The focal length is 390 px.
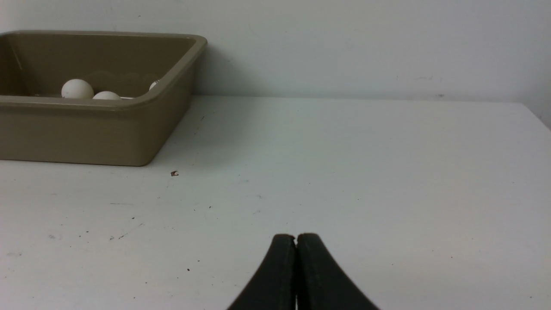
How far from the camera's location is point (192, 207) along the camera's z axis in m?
0.38

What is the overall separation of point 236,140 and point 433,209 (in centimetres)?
24.3

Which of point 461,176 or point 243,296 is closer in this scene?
point 243,296

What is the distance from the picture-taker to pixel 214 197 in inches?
15.51

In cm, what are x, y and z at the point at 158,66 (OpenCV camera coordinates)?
(-17.9, -13.5, 55.7)

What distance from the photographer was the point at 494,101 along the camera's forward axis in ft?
1.93

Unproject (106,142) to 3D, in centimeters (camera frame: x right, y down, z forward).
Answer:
(-18.6, -2.1, 41.2)

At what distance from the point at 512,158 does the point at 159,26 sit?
48.9 cm

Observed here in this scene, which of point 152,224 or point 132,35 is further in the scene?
point 132,35

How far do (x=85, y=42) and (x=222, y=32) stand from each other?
0.629 feet

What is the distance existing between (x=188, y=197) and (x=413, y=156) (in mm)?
259

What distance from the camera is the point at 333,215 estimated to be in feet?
1.22

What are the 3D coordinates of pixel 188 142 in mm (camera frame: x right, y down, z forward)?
(-118, -25, 485)

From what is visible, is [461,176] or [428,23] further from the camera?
[428,23]

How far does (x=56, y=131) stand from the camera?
408mm

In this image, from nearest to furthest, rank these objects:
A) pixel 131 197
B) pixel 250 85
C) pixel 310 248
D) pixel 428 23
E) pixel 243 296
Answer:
pixel 243 296, pixel 310 248, pixel 131 197, pixel 428 23, pixel 250 85

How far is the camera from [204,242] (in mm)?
343

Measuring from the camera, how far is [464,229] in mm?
356

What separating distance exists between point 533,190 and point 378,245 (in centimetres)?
19.1

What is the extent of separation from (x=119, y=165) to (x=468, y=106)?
475 millimetres

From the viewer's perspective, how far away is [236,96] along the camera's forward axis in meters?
0.60

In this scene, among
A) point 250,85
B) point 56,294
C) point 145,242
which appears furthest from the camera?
point 250,85

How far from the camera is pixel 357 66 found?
22.44 inches
